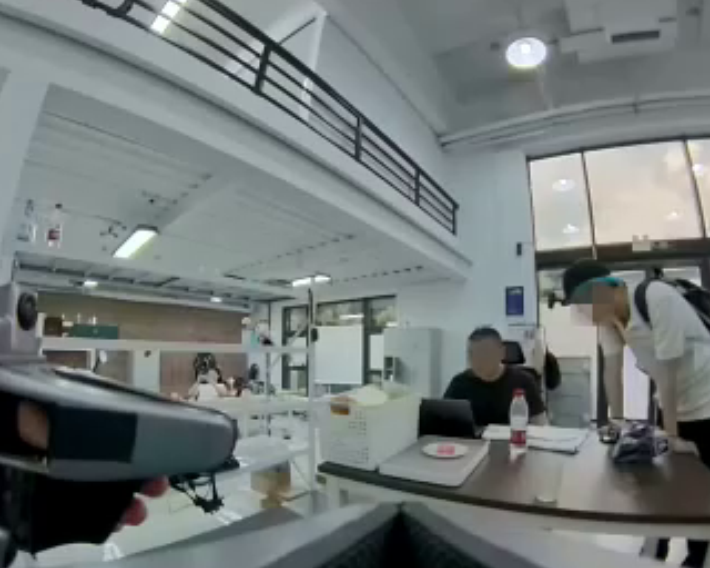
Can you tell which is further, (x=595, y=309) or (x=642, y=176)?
(x=642, y=176)

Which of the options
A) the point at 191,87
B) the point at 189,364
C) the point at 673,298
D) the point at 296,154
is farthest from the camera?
the point at 189,364

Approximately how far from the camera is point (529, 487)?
0.683 meters

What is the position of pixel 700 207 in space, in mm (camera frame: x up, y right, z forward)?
(1271, 4598, 3169)

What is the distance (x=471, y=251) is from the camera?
482.5 cm

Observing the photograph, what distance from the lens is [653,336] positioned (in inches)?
35.69

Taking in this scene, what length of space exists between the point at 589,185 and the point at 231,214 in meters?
4.728

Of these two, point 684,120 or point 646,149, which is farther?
point 646,149

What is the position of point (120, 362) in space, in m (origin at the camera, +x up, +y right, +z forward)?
(-1.184, -3.972, 5.056)

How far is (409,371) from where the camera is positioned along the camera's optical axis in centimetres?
465.2

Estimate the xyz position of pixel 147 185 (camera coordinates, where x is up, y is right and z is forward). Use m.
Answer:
(0.891, -1.809, 2.754)

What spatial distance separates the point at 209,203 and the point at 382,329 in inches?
140.98

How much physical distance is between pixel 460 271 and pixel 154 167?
3779 millimetres

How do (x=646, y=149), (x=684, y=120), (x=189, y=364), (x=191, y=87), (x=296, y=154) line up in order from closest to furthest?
(x=191, y=87), (x=296, y=154), (x=684, y=120), (x=646, y=149), (x=189, y=364)

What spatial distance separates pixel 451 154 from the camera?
5331 mm

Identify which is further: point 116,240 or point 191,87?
point 116,240

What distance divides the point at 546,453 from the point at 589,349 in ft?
12.291

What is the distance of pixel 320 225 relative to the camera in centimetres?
369.5

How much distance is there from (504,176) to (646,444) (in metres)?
4.833

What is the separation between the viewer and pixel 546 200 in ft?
14.805

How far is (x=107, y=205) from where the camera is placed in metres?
2.906

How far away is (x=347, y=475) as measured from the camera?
88.0 cm

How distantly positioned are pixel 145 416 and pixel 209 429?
0.026m
